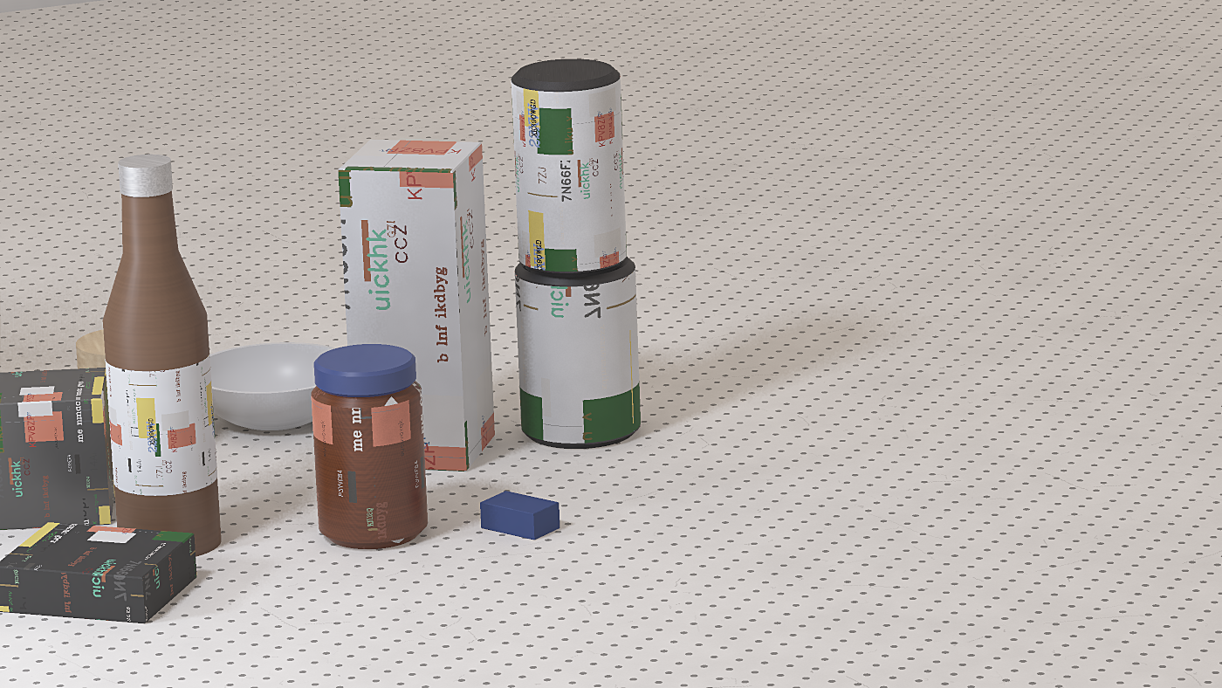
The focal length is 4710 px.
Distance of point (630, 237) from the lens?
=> 10.9 ft
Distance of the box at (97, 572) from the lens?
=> 8.6 ft
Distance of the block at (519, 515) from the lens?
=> 9.0 ft
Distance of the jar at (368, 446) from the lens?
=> 8.9 ft
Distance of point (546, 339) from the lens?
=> 9.4 ft
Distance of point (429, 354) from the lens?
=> 9.3 ft
